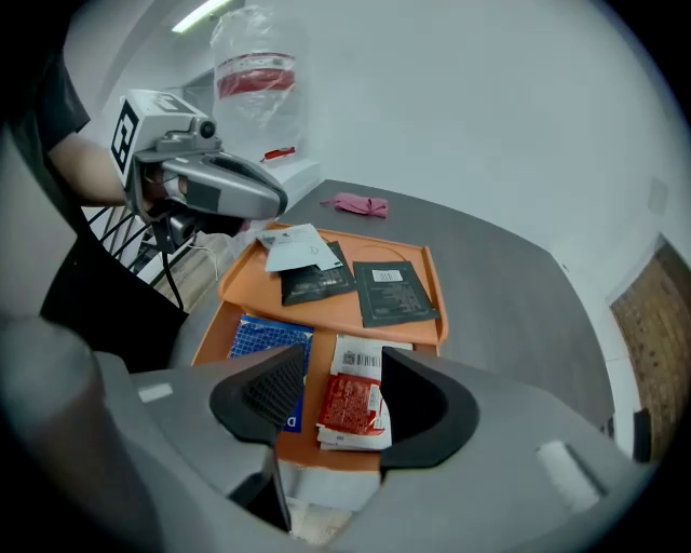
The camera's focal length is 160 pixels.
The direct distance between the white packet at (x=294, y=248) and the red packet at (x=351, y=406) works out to 174 mm.
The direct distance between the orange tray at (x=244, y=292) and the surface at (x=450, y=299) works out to 317 mm.
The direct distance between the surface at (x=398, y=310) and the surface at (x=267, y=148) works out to 489 mm.
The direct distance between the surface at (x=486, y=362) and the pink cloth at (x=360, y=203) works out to 449 mm.
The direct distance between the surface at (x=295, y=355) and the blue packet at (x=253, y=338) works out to 125 mm.
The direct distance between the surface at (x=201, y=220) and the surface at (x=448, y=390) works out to 223 mm.
